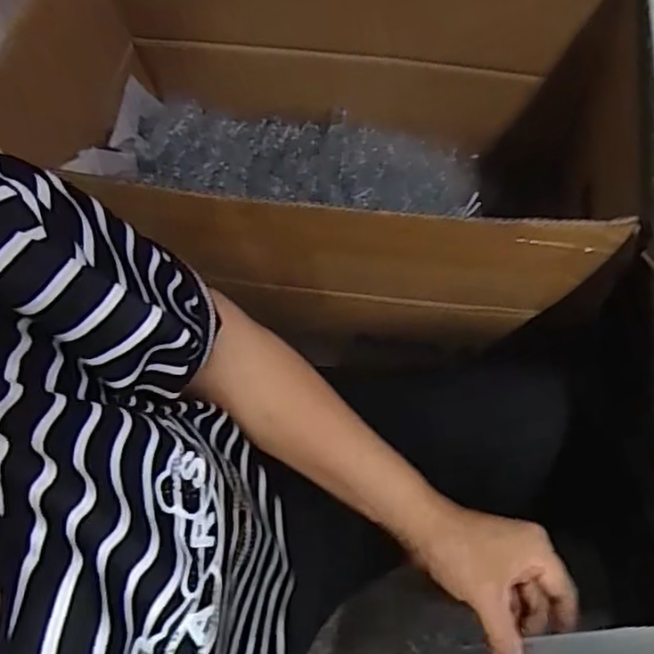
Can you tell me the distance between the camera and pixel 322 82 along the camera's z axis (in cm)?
82.1

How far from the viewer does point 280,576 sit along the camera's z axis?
437mm

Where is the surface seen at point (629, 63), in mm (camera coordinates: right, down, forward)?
(351, -306, 663)

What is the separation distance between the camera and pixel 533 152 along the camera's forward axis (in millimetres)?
817

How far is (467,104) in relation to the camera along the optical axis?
2.664 feet

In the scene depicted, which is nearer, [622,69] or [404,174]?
[622,69]

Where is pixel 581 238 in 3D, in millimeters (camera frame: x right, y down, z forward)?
(209, -73, 483)

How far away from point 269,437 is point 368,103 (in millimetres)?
580

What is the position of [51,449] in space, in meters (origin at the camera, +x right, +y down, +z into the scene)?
(-0.104, 0.046, 0.254)

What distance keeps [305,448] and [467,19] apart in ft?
1.741

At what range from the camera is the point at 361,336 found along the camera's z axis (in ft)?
2.451

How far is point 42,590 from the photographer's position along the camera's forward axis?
24.7 cm

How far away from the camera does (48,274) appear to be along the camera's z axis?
0.242 meters

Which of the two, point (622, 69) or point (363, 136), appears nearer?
point (622, 69)

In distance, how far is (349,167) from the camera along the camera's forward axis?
83.9 centimetres

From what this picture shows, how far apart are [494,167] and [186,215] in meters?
0.503

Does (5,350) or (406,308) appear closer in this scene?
(5,350)

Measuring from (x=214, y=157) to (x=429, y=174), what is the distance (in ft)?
0.983

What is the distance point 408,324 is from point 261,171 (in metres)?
0.329

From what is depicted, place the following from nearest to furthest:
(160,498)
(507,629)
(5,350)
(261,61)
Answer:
(5,350) < (160,498) < (507,629) < (261,61)

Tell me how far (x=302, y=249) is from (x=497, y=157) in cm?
44.1

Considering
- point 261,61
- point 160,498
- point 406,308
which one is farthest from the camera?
point 261,61

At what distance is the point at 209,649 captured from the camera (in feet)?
1.064
